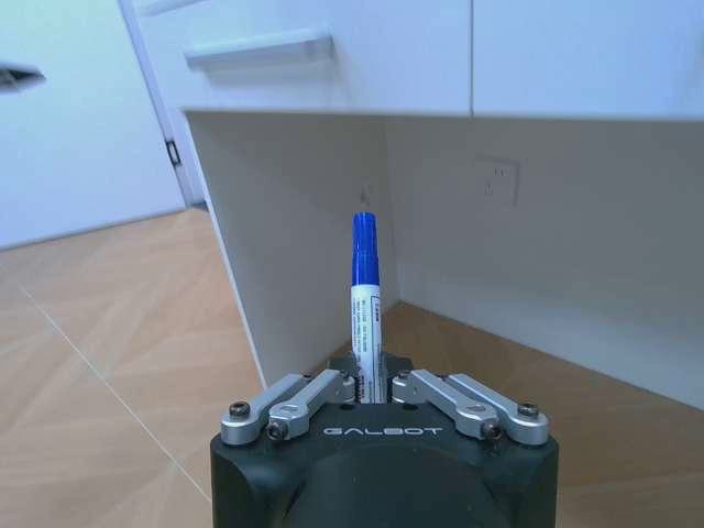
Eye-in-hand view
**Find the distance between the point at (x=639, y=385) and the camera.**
848 millimeters

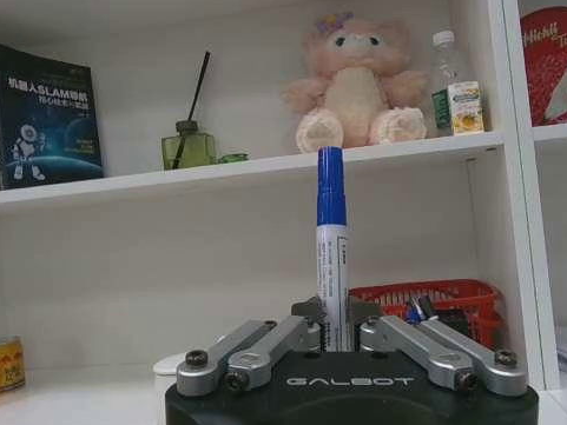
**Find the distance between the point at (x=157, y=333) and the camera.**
909 millimeters

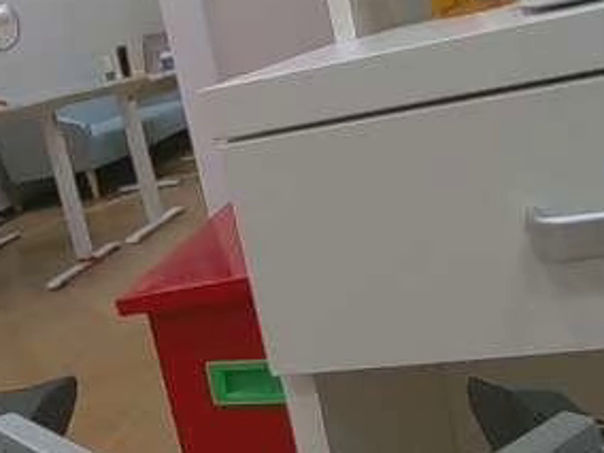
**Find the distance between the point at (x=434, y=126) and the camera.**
364 millimeters

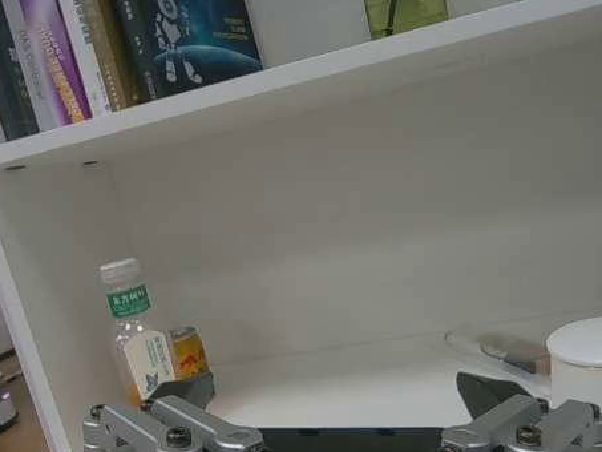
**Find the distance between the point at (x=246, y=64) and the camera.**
638 millimeters

